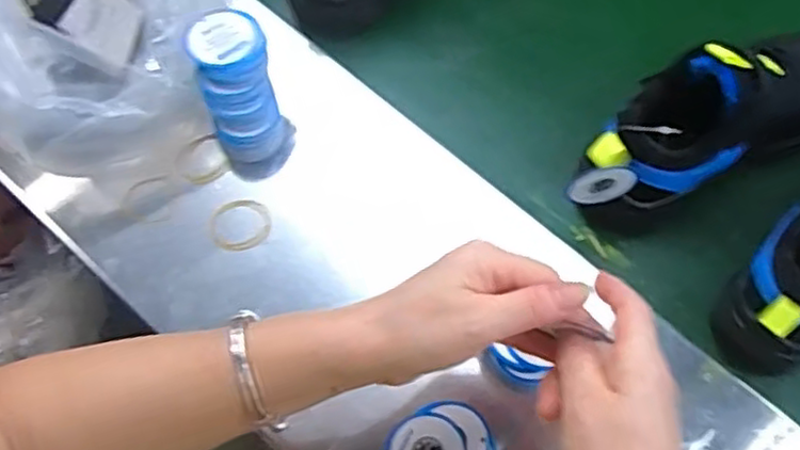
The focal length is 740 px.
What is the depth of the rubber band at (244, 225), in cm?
53.9
